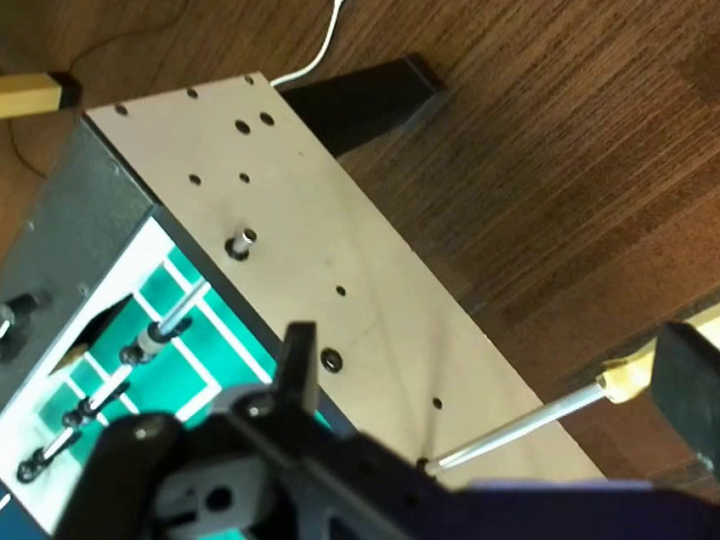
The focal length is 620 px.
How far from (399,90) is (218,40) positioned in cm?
63.6

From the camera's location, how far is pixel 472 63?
131.8cm

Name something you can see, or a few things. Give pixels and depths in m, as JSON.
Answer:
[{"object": "rod", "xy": [518, 432], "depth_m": 0.570}]

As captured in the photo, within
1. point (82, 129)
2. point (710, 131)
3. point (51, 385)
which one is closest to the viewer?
point (82, 129)

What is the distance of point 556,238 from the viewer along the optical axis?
1.383 metres

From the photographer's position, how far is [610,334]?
141.3 centimetres

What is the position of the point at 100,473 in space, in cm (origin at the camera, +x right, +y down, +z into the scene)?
(-4.0, 3.1, 9.6)

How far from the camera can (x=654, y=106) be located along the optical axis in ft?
3.923

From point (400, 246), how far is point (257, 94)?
27.2 cm

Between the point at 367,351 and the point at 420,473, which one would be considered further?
the point at 367,351

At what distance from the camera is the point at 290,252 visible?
0.689m

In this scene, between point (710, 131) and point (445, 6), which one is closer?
point (710, 131)

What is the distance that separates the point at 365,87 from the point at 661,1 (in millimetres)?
560

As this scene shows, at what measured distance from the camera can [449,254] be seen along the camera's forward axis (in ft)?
4.985

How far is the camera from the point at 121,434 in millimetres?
105

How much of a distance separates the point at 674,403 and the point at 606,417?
1.504 meters

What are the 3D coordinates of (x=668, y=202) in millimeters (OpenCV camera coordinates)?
(620, -135, 1252)

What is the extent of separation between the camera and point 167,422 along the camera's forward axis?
109 millimetres
